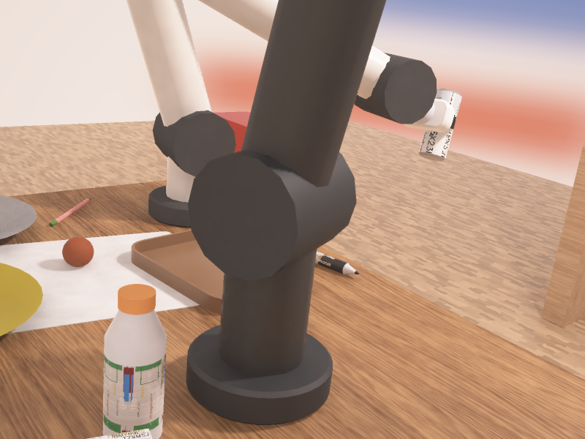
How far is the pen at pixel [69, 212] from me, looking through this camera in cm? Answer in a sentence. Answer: That's 106.8cm.
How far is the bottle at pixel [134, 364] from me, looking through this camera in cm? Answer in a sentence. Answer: That's 53.4cm.
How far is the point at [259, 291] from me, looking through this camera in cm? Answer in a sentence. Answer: That's 59.5cm.
